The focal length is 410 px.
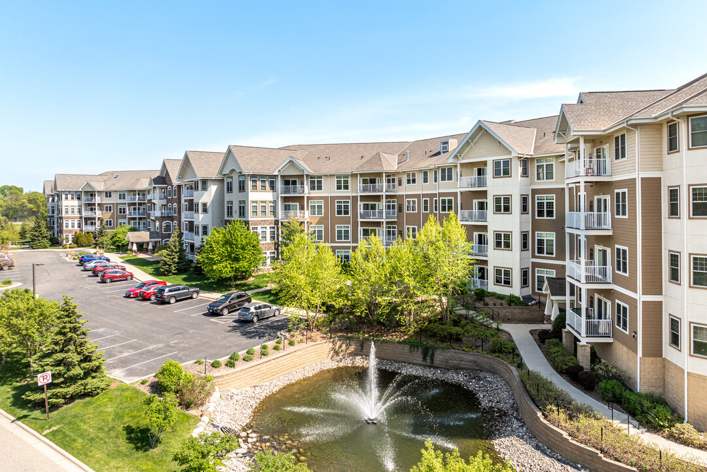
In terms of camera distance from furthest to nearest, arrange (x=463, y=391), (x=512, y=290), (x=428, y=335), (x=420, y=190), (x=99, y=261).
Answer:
(x=99, y=261) > (x=420, y=190) > (x=512, y=290) > (x=428, y=335) > (x=463, y=391)

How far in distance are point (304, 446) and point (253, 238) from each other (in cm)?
2642

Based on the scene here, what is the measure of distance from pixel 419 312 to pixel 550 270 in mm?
11619

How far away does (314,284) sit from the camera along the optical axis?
28.4m

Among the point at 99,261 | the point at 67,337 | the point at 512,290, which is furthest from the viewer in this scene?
the point at 99,261

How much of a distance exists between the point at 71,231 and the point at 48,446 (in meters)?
74.1

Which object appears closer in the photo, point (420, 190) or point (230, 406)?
point (230, 406)

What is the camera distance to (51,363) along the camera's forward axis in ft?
59.7

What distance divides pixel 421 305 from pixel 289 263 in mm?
9816

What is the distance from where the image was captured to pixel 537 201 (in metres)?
33.2

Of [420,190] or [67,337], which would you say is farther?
[420,190]

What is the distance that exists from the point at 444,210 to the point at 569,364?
67.9 ft

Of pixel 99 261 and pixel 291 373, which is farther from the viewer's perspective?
pixel 99 261

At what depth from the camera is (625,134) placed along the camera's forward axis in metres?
19.7

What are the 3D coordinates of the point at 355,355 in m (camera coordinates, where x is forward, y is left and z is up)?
(27.45, -0.15, -7.93)

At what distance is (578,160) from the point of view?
22.2 m

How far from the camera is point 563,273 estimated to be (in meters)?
31.9

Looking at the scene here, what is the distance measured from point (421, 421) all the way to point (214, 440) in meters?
9.75

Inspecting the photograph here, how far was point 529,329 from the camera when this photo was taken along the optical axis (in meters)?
28.3

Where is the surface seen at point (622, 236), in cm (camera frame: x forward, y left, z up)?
(2000, -1300, -5)

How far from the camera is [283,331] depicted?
2894 cm

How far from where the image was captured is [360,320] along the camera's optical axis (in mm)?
30766

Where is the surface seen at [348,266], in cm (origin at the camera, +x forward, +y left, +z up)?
(3584, 43, -264)
